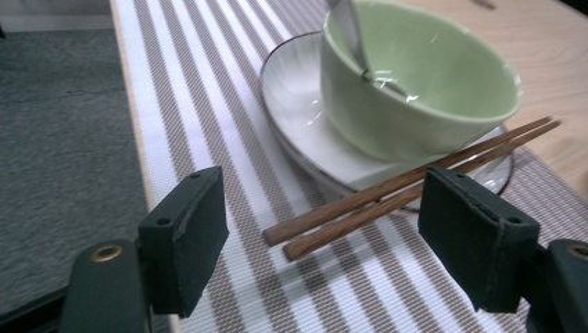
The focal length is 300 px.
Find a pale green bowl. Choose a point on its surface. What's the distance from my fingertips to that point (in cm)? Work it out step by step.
Where the fingertips would meet: pixel (320, 186), depth ≈ 11.4 cm
Pale green bowl: pixel (459, 83), depth ≈ 21.6 cm
Ahead = object depth − fingertip depth = 21.6 − 11.4 = 10.2 cm
Right of the fingertips ≈ 10.9 cm
Down from the fingertips ≈ -6.7 cm
Distance = √(ahead² + right² + down²) = √(10.2² + 10.9² + (-6.7)²) = 16.4 cm
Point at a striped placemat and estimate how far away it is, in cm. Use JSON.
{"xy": [372, 285], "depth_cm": 16.0}
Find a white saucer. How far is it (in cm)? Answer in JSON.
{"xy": [337, 164], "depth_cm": 19.8}
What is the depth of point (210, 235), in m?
0.08
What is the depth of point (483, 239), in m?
0.07
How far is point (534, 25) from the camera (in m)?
0.48
